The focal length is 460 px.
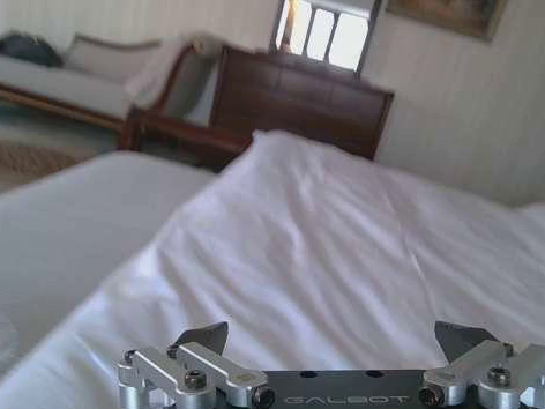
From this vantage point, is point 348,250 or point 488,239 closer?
point 348,250

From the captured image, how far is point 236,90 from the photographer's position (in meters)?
3.073

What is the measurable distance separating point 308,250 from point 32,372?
42.0 cm

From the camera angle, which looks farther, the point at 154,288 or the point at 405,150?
the point at 405,150

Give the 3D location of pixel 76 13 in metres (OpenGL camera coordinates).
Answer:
(-1.427, 1.398, -3.510)

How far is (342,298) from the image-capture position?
1.871ft

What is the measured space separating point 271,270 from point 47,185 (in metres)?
0.822

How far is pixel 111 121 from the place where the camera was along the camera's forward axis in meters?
2.969

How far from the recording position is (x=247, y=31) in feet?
11.179

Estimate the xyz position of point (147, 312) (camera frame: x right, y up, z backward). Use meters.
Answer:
(-0.116, -0.101, -0.429)

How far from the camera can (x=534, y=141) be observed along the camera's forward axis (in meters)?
3.353

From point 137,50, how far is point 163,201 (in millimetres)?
2584

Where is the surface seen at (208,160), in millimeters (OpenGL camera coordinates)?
(-450, 314, -3312)

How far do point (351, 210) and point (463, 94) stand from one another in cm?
283.3

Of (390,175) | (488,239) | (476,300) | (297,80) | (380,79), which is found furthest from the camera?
(380,79)

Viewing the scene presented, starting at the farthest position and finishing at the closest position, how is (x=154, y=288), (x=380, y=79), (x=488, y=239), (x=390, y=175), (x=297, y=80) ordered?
(x=380, y=79) → (x=297, y=80) → (x=390, y=175) → (x=488, y=239) → (x=154, y=288)

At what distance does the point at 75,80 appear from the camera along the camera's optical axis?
3.019 m

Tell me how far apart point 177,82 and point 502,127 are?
7.821 feet

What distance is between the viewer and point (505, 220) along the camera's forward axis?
128.8 cm

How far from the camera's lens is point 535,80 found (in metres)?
3.245

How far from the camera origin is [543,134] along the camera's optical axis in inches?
131.20

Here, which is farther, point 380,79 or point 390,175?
point 380,79

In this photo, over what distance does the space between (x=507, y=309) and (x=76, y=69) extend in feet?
11.723
